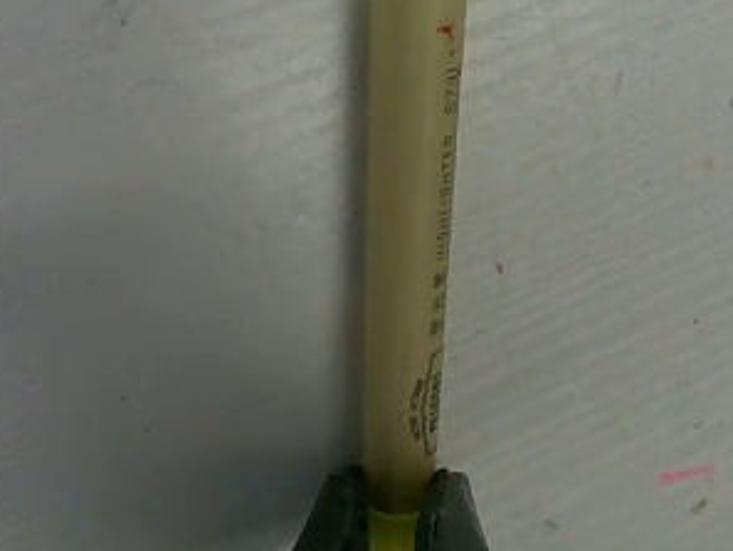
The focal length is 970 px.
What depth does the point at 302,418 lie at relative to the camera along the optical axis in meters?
0.14

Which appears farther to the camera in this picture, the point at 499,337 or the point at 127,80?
the point at 499,337

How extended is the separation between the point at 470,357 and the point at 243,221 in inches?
1.67

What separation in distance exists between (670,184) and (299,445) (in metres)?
0.07

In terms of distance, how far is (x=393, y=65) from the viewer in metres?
0.12

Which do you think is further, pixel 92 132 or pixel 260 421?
pixel 260 421

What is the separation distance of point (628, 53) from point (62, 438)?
9.4 cm

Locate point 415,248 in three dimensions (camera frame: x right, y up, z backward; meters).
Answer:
(0.007, 0.003, -0.127)

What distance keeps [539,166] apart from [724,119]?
0.03m

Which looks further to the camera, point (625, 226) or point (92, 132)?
point (625, 226)

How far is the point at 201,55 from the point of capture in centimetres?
11.7

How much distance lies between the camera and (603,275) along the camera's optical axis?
149 millimetres

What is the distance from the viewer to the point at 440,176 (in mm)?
124

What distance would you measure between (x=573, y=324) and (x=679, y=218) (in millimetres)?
24

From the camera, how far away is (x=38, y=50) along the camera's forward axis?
0.11 metres

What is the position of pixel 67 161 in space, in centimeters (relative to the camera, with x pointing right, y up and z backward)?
(-3.5, 1.3, -11.8)

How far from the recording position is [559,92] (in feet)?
0.44

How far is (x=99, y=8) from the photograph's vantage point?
11.2cm

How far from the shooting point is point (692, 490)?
0.18 meters

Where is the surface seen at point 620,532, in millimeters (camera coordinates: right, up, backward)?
(48, -48, -176)
